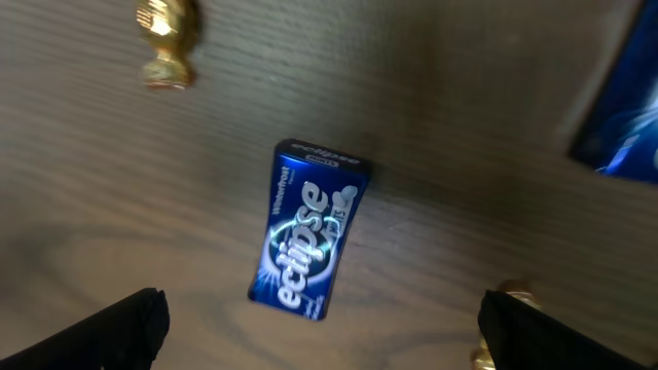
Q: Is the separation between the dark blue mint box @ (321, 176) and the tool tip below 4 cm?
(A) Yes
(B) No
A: B
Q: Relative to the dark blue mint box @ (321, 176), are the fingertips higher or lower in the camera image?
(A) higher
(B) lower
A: B
